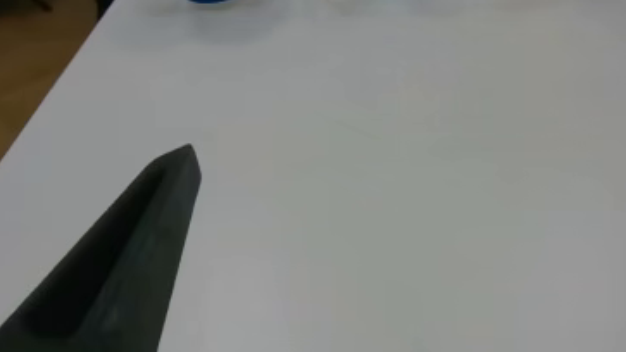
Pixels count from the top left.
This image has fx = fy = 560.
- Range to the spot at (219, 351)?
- 25.5 cm.
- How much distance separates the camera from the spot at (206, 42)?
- 47.2 cm.
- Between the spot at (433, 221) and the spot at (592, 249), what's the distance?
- 8.2 cm.
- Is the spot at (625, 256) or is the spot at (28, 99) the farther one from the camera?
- The spot at (28, 99).
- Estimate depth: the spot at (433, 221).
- 29.6 cm.
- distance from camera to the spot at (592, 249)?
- 26.7 cm.
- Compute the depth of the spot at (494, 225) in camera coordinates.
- 28.8 cm.
